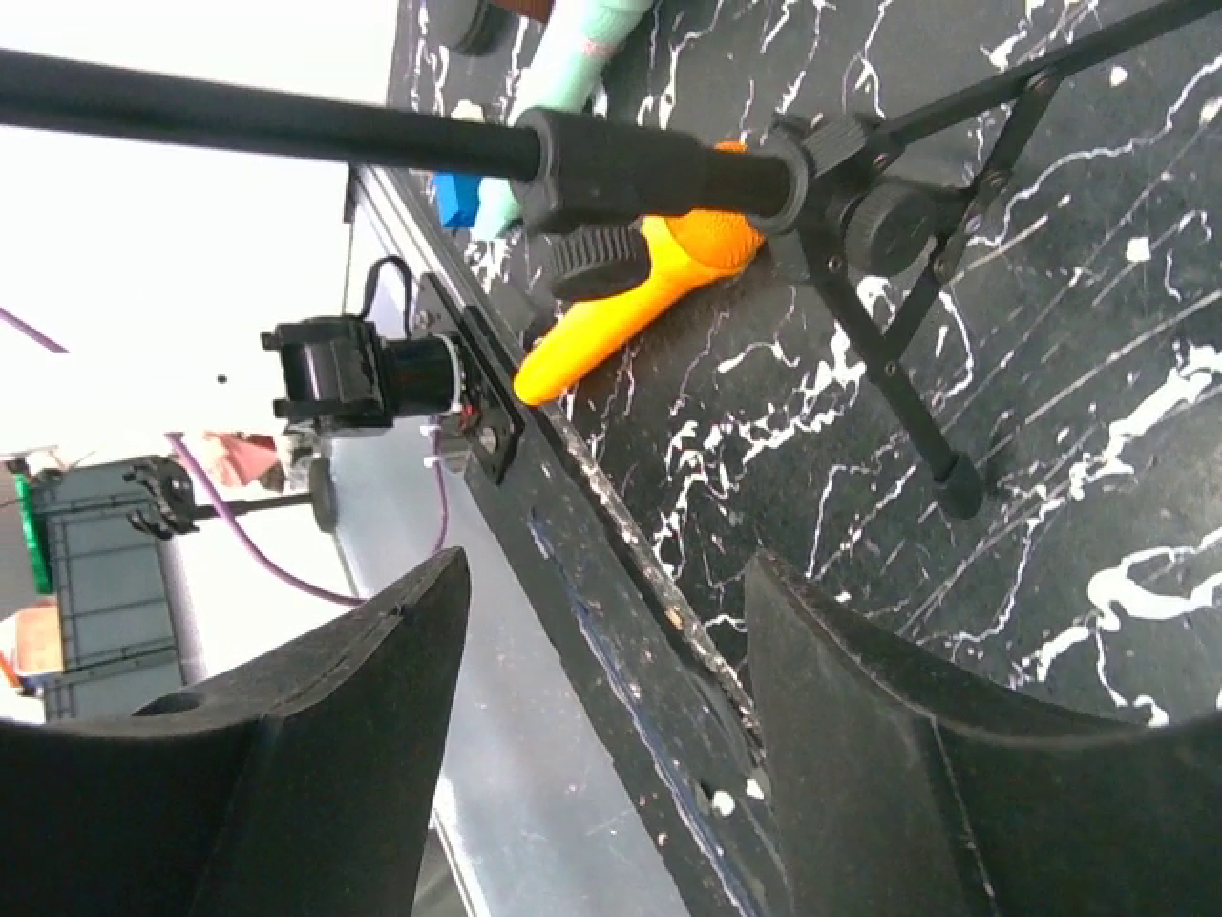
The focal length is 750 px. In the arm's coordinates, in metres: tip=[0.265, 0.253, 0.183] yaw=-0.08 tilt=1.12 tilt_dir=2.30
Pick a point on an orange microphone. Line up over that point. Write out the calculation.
Orange microphone: at (701, 247)
Spot straight below the gripper: (1038, 475)
Offset right in the picture ≈ -0.120 m
Offset up in the picture ≈ 0.077 m
Picture right, in the arm's axes = (cos(yaw), sin(yaw)) = (cos(-0.08), sin(-0.08)) = (0.997, -0.080)
Picture up, in the arm's axes = (-sin(yaw), cos(yaw)) = (0.080, 0.997)
Move = offset right × picture right + offset up × picture up = -0.120 × (0.997, -0.080) + 0.077 × (0.080, 0.997) = (-0.113, 0.086) m
Goal = tip + move = (0.265, 0.253) + (-0.113, 0.086) = (0.152, 0.339) m
Distance to move = √((-0.113)² + 0.086²) = 0.142 m
Lined up before moving (within 0.02 m)? 0.142 ≥ 0.02, so no
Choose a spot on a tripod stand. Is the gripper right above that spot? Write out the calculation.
Tripod stand: at (825, 201)
Spot straight below the gripper: (1038, 475)
Offset right in the picture ≈ -0.008 m
Offset up in the picture ≈ 0.076 m
Picture right, in the arm's axes = (cos(yaw), sin(yaw)) = (cos(-0.08), sin(-0.08)) = (0.997, -0.080)
Picture up, in the arm's axes = (-sin(yaw), cos(yaw)) = (0.080, 0.997)
Move = offset right × picture right + offset up × picture up = -0.008 × (0.997, -0.080) + 0.076 × (0.080, 0.997) = (-0.002, 0.076) m
Goal = tip + move = (0.265, 0.253) + (-0.002, 0.076) = (0.263, 0.329) m
Distance to move = √((-0.002)² + 0.076²) = 0.076 m
Lined up (within 0.02 m)? 0.076 ≥ 0.02, so no
